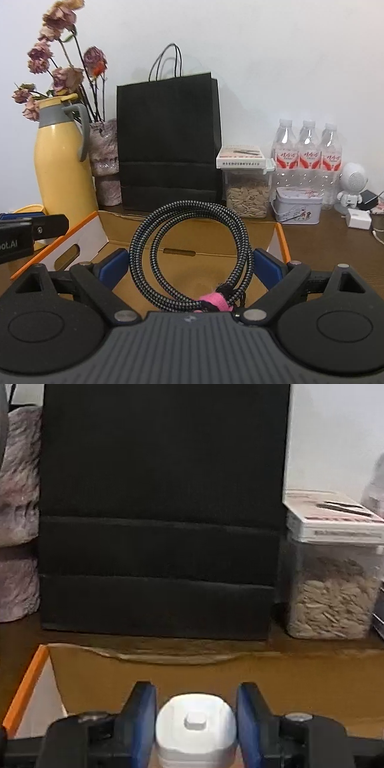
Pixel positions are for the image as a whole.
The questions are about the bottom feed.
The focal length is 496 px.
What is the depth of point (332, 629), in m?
0.542
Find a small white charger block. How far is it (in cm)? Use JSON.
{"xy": [196, 727], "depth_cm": 12.4}
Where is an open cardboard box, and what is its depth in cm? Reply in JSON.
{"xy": [36, 684], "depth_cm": 32.0}
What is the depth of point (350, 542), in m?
0.464
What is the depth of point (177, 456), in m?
0.483
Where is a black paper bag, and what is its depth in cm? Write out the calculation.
Position in the image: (162, 498)
Opposite edges: (39, 475), (284, 488)
Span in the image = √((284 - 39)² + (488 - 475)²) = 245 px
Physical span ≈ 25.1 cm
Distance = focal length × physical span / span in the image = 496 × 25.1 / 245 = 50.8 cm
